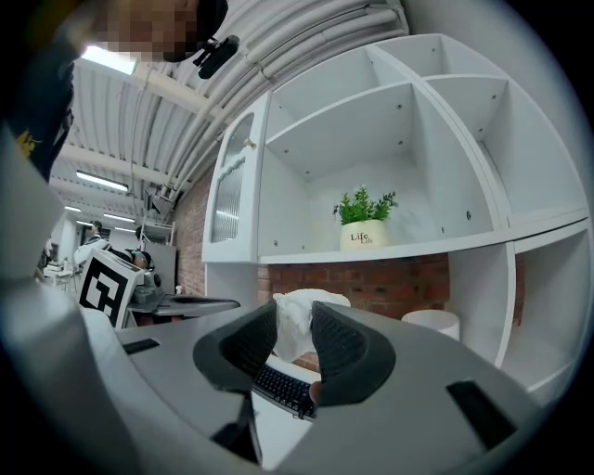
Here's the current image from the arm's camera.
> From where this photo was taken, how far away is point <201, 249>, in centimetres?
128.1 centimetres
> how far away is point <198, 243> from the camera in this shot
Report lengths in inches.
54.0 inches
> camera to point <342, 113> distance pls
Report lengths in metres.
0.251 metres
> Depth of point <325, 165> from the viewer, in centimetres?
44.2 centimetres
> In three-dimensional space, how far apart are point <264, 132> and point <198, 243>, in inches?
58.2 inches
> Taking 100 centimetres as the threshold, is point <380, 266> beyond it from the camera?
nope
